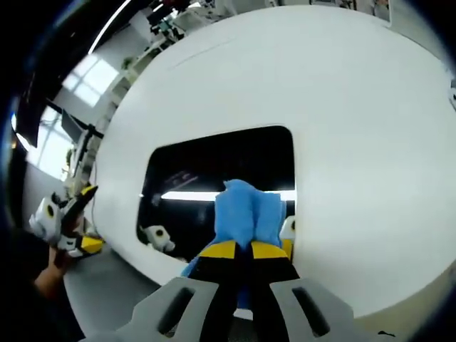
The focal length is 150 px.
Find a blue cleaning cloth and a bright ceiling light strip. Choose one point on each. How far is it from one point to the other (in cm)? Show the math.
Blue cleaning cloth: pixel (249, 214), depth ≈ 11.0 cm
Bright ceiling light strip: pixel (287, 195), depth ≈ 12.8 cm
Offset across the image ≈ 3.7 cm
Depth offset = 12.8 − 11.0 = 1.8 cm
Distance = √(offset across the image² + depth offset²) = √(3.7² + 1.8²) = 4.1 cm
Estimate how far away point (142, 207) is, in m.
0.21
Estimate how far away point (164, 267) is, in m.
0.16
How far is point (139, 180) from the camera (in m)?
0.24
